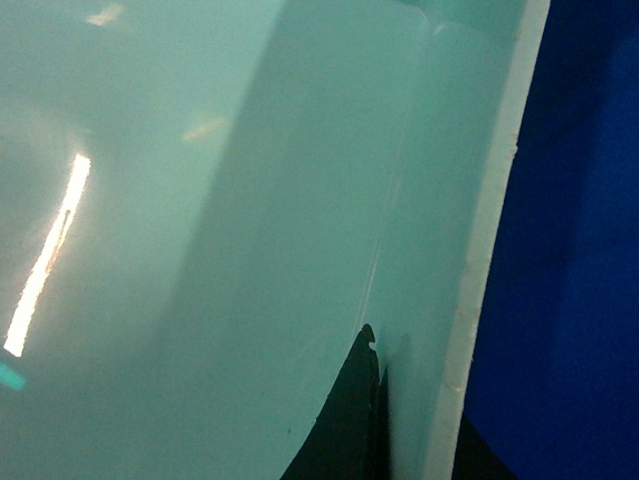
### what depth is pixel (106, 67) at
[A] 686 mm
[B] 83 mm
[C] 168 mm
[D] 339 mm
C

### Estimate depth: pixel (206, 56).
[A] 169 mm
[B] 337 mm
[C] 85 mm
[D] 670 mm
A

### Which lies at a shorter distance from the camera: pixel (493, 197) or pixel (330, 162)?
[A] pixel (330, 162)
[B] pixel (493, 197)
B

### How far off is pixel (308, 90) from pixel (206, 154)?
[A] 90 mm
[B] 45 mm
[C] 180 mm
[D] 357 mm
B

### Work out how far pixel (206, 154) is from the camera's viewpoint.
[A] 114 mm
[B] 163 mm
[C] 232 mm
B

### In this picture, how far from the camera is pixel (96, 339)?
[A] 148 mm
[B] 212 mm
A

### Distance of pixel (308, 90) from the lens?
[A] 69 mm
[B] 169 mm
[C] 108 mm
B

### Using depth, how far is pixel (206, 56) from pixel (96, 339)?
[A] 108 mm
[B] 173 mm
A

